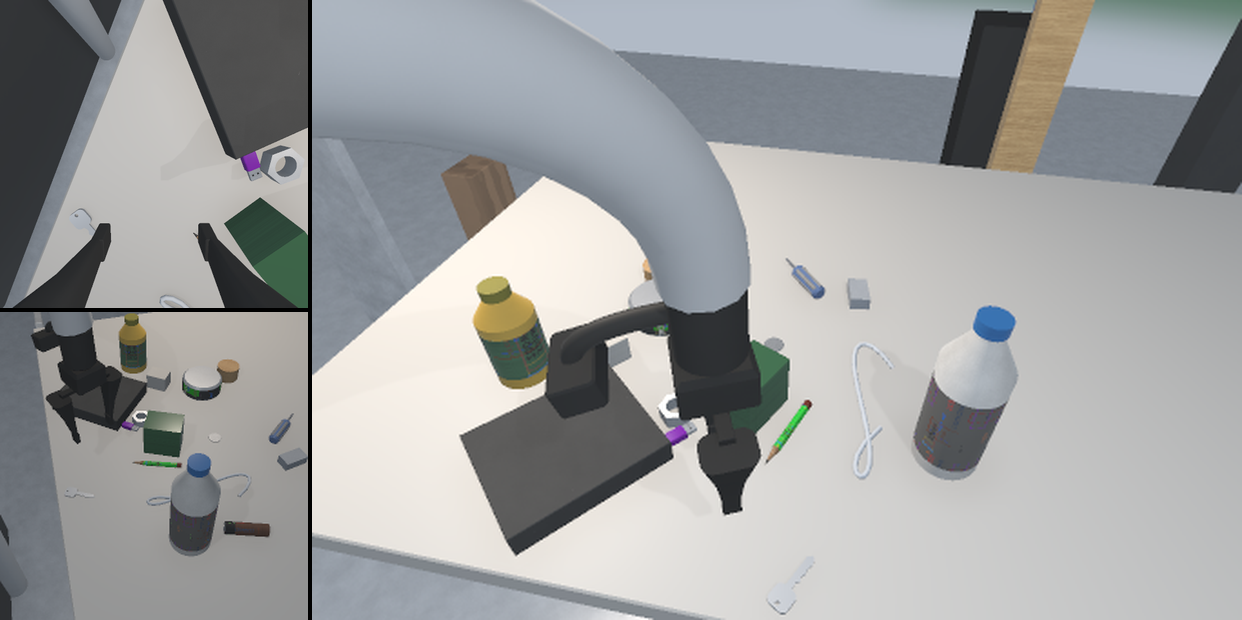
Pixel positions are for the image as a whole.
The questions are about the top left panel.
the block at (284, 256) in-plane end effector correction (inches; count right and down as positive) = 4, 1
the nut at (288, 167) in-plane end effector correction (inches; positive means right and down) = 5, -1
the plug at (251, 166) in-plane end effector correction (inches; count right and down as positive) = 4, -1
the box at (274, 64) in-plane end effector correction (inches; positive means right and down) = 4, -5
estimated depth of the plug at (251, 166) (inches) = 8
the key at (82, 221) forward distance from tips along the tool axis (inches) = 3
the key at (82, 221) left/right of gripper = left
